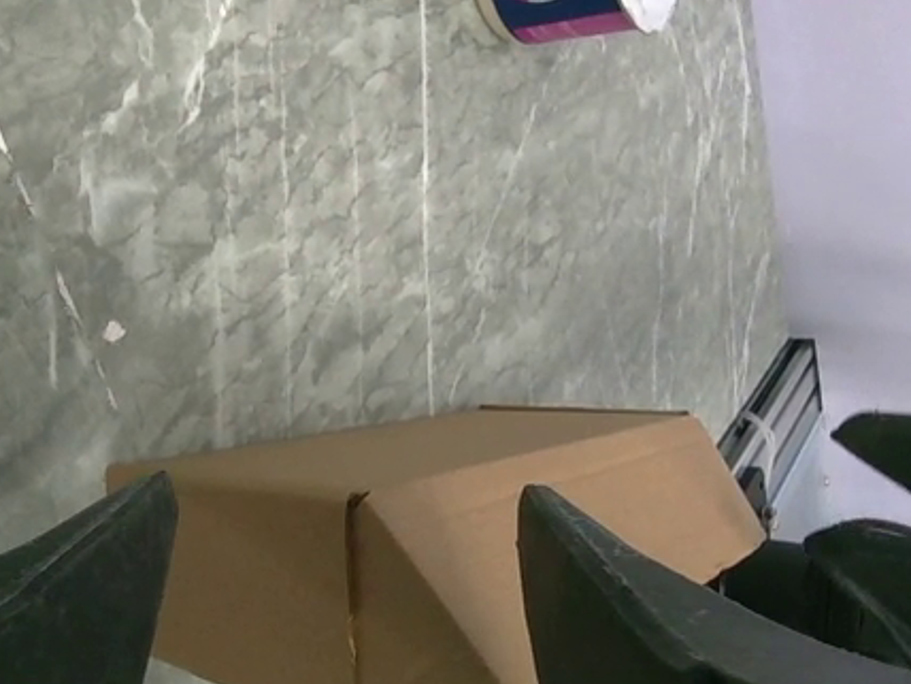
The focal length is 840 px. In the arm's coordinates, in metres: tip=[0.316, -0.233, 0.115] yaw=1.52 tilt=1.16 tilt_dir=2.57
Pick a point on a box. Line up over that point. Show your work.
Box: pixel (343, 587)
Going straight down, the gripper lands at: (59, 477)
Offset right in the image: about 0.015 m
Offset up in the image: about -0.019 m
Image right, in the arm's axes = (cos(yaw), sin(yaw)) = (cos(1.52), sin(1.52)) = (0.051, 0.999)
Image up, in the arm's axes = (-sin(yaw), cos(yaw)) = (-0.999, 0.051)
Move = offset right * image right + offset up * image up = 0.015 * (0.051, 0.999) + (-0.019) * (-0.999, 0.051) = (0.020, 0.014) m
Goal = tip + move = (0.316, -0.233) + (0.020, 0.014) = (0.336, -0.219) m
Distance to move = sqrt(0.020^2 + 0.014^2) = 0.024 m
Lined up before the move (within 0.02 m)? 0.024 >= 0.02, so no
